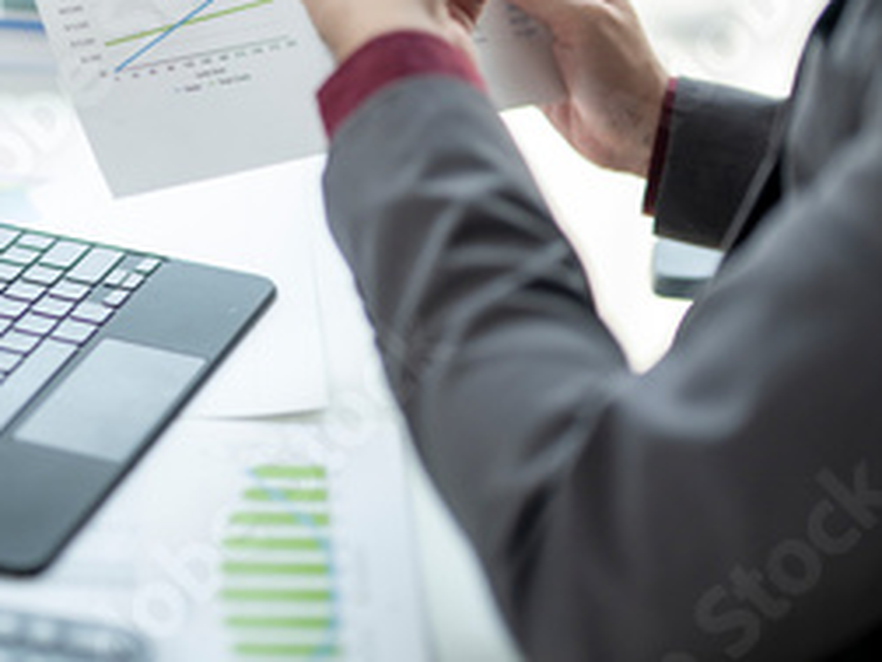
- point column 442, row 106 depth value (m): 1.19
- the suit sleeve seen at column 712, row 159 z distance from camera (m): 1.44
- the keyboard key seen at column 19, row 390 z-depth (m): 1.28
